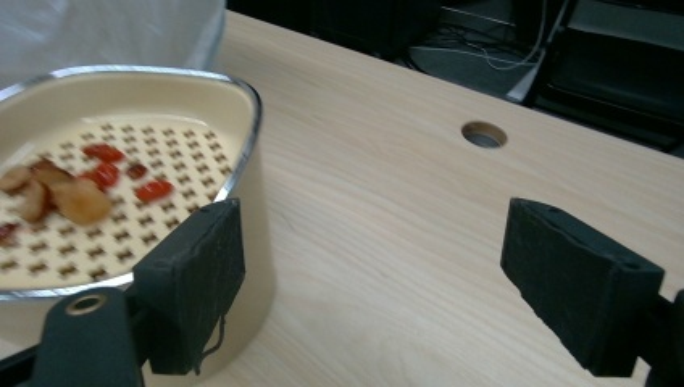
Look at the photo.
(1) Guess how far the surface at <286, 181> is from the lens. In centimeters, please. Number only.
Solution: 32.4
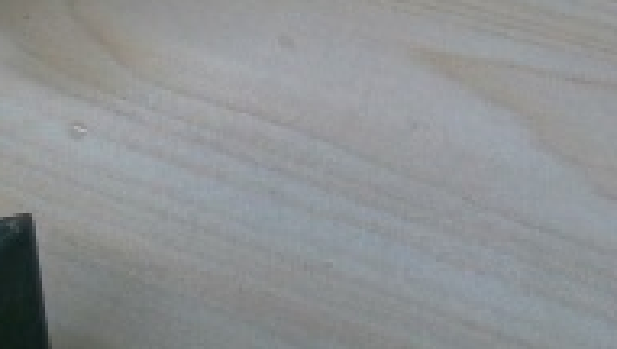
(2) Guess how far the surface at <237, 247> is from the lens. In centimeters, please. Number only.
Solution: 10.6
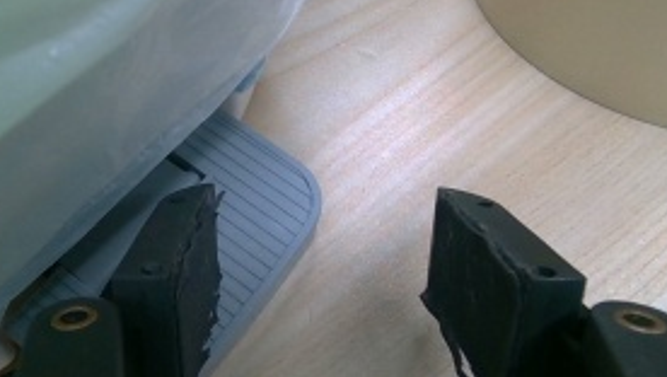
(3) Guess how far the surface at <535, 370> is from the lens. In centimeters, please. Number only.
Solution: 7.4
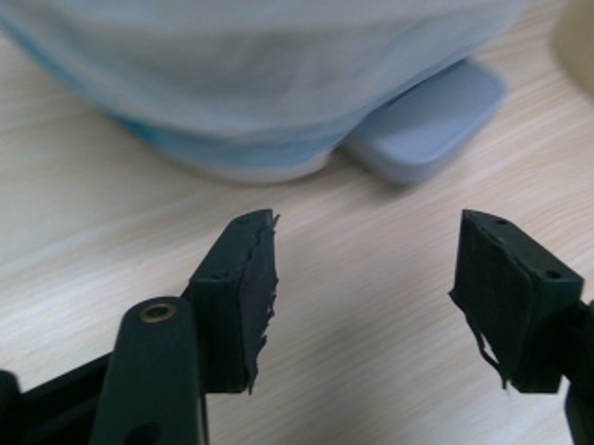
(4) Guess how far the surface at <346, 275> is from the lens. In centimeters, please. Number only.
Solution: 14.3
